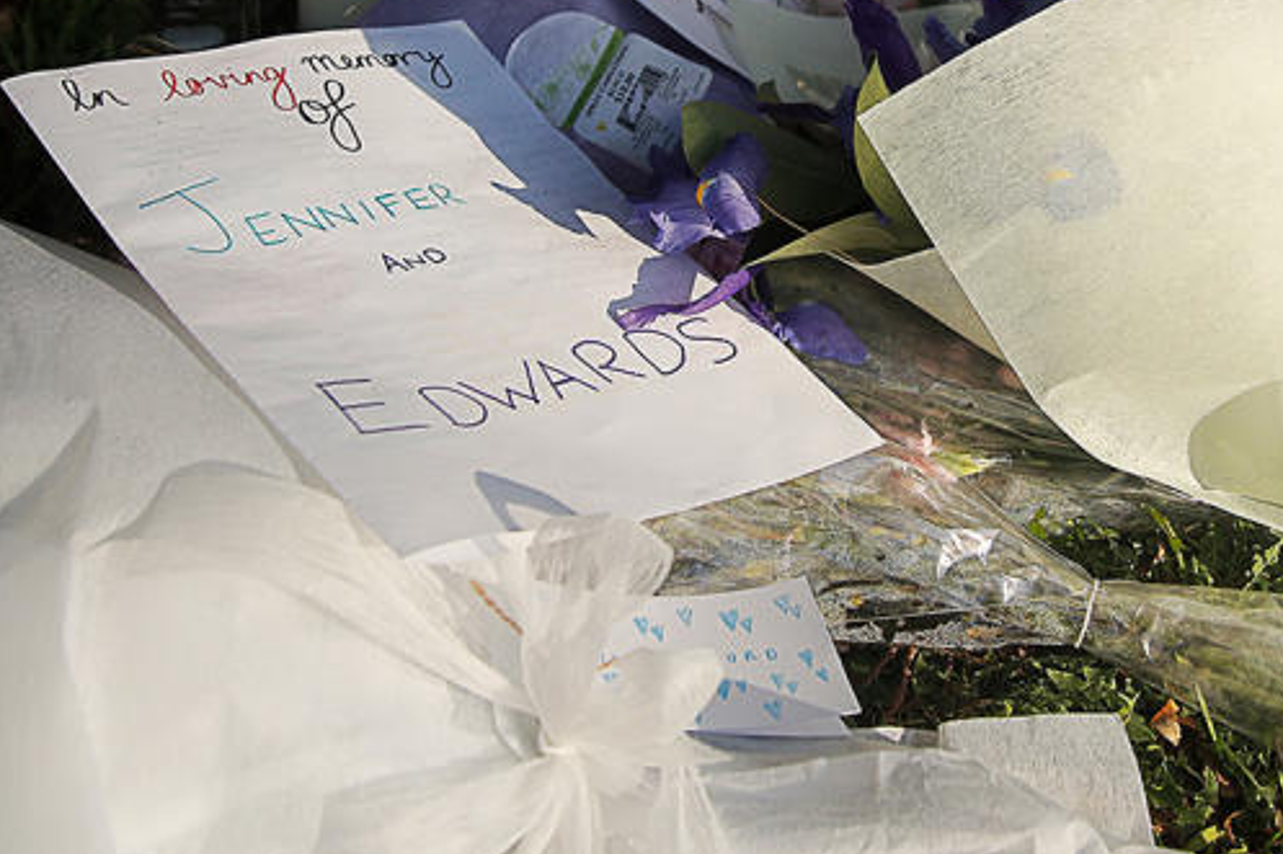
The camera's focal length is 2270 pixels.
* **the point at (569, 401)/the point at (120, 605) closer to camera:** point at (120, 605)
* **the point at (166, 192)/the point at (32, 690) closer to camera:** point at (32, 690)
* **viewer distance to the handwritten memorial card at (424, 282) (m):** 0.87
